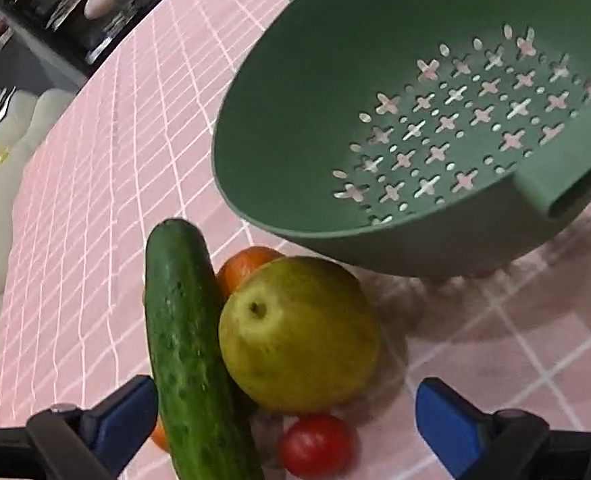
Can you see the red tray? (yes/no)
no
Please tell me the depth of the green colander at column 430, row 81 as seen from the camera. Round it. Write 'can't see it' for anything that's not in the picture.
about 12 inches
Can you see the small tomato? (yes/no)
yes
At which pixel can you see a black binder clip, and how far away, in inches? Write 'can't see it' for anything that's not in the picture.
can't see it
